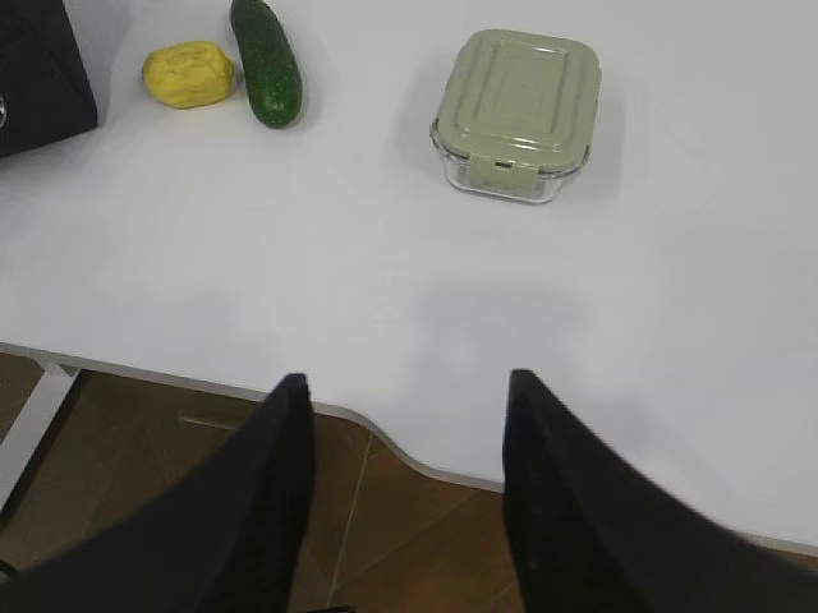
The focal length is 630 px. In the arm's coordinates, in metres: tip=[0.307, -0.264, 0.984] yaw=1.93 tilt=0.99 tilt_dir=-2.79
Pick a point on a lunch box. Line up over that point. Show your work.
Lunch box: at (517, 114)
Spot straight below the gripper: (395, 579)
Error right in the picture ≈ 0.083 m
Error up in the picture ≈ 0.276 m
Picture right, in the arm's axes = (cos(yaw), sin(yaw)) = (cos(1.93), sin(1.93)) = (-0.352, 0.936)
Picture up, in the arm's axes = (-sin(yaw), cos(yaw)) = (-0.936, -0.352)
Move = error right * picture right + error up * picture up = 0.083 * (-0.352, 0.936) + 0.276 * (-0.936, -0.352) = (-0.288, -0.019) m
New position = tip + move = (0.307, -0.264) + (-0.288, -0.019) = (0.019, -0.283) m
Length of the move = sqrt((-0.288)^2 + (-0.019)^2) = 0.289 m
Lined up before the move (within 0.02 m)? 0.289 >= 0.02, so no
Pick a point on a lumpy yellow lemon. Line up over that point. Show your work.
Lumpy yellow lemon: at (189, 73)
Spot straight below the gripper: (395, 579)
Error right in the picture ≈ -0.154 m
Error up in the picture ≈ 0.355 m
Picture right, in the arm's axes = (cos(yaw), sin(yaw)) = (cos(1.93), sin(1.93)) = (-0.352, 0.936)
Picture up, in the arm's axes = (-sin(yaw), cos(yaw)) = (-0.936, -0.352)
Move = error right * picture right + error up * picture up = -0.154 * (-0.352, 0.936) + 0.355 * (-0.936, -0.352) = (-0.278, -0.269) m
New position = tip + move = (0.307, -0.264) + (-0.278, -0.269) = (0.029, -0.533) m
Length of the move = sqrt((-0.278)^2 + (-0.269)^2) = 0.387 m
Lined up before the move (within 0.02 m)? 0.387 >= 0.02, so no
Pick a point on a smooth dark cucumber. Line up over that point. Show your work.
Smooth dark cucumber: at (266, 60)
Spot straight below the gripper: (395, 579)
Error right in the picture ≈ -0.096 m
Error up in the picture ≈ 0.366 m
Picture right, in the arm's axes = (cos(yaw), sin(yaw)) = (cos(1.93), sin(1.93)) = (-0.352, 0.936)
Picture up, in the arm's axes = (-sin(yaw), cos(yaw)) = (-0.936, -0.352)
Move = error right * picture right + error up * picture up = -0.096 * (-0.352, 0.936) + 0.366 * (-0.936, -0.352) = (-0.309, -0.219) m
New position = tip + move = (0.307, -0.264) + (-0.309, -0.219) = (-0.002, -0.483) m
Length of the move = sqrt((-0.309)^2 + (-0.219)^2) = 0.379 m
Lined up before the move (within 0.02 m)? 0.379 >= 0.02, so no
